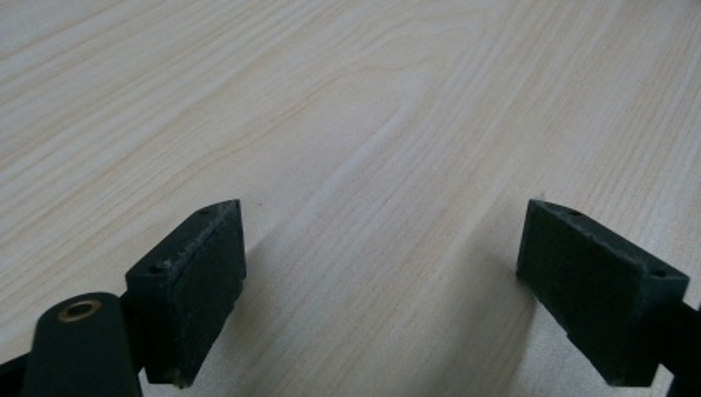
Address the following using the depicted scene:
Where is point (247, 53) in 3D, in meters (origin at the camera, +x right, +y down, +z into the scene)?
(-0.043, -0.060, 0.147)

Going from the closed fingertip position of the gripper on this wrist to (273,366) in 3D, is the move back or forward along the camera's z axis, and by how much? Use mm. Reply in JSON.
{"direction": "back", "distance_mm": 21}

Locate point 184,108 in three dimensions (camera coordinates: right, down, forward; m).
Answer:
(-0.062, -0.034, 0.134)

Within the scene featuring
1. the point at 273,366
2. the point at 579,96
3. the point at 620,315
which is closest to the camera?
the point at 620,315

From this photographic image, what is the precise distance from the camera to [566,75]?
14.1cm

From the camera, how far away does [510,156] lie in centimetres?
12.3

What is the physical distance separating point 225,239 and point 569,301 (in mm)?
75

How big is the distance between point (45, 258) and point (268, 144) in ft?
0.246

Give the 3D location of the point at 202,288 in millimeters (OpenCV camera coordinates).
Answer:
(-29, 17, 69)

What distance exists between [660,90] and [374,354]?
147mm

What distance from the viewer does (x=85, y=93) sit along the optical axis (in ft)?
0.451

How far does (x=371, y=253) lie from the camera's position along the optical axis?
0.351 feet

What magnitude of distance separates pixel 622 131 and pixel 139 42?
0.194 meters

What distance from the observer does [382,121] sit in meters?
0.130

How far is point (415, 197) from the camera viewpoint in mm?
116

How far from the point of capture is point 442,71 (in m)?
0.142

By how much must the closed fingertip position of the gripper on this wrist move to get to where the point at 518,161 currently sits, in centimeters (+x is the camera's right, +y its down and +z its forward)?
(4.8, -2.0, 0.9)

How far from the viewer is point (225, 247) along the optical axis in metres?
0.080

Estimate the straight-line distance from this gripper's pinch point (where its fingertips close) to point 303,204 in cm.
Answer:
2.5

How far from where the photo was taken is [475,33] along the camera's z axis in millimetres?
153

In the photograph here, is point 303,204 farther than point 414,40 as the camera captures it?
No

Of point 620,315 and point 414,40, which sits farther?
point 414,40

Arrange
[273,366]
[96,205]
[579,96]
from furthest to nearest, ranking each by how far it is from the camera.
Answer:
[579,96] > [96,205] > [273,366]

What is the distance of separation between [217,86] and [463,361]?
4.98 inches

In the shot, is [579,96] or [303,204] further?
[579,96]

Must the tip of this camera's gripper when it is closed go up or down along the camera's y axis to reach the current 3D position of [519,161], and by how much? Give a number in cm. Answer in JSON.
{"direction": "up", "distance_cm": 2.0}

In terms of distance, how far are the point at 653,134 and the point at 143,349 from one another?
16.7cm
